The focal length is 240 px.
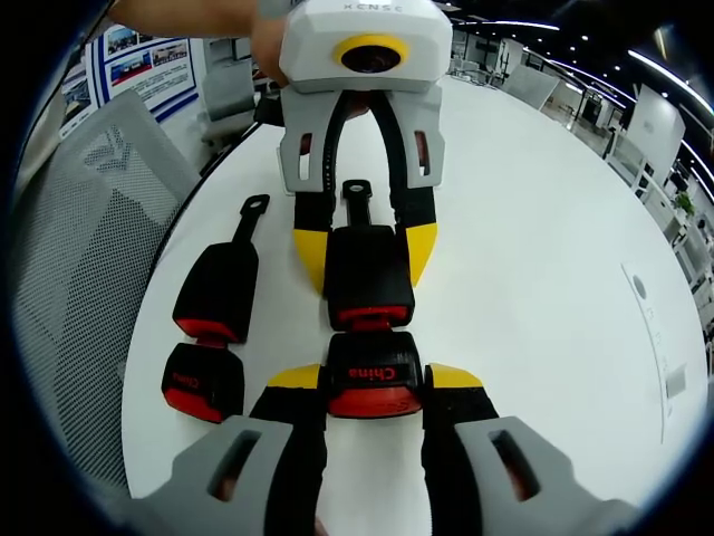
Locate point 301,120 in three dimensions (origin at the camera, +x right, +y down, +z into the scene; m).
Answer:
(-0.035, -0.080, 0.109)

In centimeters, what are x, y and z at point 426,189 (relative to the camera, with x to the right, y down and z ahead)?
(3.9, -4.8, 13.9)

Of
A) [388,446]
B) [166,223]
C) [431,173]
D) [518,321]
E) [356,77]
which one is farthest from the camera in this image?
[166,223]

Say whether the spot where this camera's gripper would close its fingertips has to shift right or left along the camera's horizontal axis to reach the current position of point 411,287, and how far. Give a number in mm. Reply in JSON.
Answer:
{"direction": "right", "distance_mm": 24}

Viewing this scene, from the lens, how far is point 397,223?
0.153m

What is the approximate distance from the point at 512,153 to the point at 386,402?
45.2 cm

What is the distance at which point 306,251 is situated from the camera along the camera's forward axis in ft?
0.478

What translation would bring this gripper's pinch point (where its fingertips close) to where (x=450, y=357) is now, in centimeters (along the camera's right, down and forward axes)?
(5.3, 0.0, 1.6)

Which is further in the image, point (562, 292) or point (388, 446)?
point (562, 292)

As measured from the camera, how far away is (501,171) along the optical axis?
29.5cm

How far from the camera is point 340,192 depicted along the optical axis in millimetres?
235

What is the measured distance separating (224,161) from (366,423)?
1.269ft

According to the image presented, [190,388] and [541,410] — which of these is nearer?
[190,388]

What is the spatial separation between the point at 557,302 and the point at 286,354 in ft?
0.777

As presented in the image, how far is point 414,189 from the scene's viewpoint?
138 millimetres

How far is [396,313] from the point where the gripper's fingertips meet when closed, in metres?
0.038

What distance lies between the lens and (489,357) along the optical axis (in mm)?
140

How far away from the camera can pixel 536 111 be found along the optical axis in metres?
0.758

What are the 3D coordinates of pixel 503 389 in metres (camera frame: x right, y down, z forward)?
(0.095, 0.085, 0.125)

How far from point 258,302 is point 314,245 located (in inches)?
2.54

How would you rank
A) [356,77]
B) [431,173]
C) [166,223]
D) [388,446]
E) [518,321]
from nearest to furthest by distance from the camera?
[356,77] → [388,446] → [431,173] → [518,321] → [166,223]

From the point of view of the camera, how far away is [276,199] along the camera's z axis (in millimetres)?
235

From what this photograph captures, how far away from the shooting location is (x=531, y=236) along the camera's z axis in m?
0.218

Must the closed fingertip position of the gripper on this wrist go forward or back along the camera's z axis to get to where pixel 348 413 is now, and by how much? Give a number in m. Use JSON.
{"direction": "back", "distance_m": 0.025}

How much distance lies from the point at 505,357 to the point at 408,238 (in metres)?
0.113

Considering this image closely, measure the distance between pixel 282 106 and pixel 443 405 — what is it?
16.1cm

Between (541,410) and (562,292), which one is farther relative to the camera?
(562,292)
